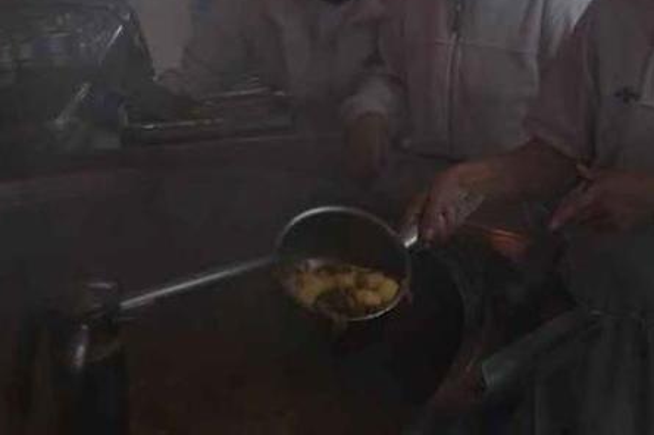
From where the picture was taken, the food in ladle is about 8 feet away.
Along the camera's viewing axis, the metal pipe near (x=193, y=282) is 7 feet out.
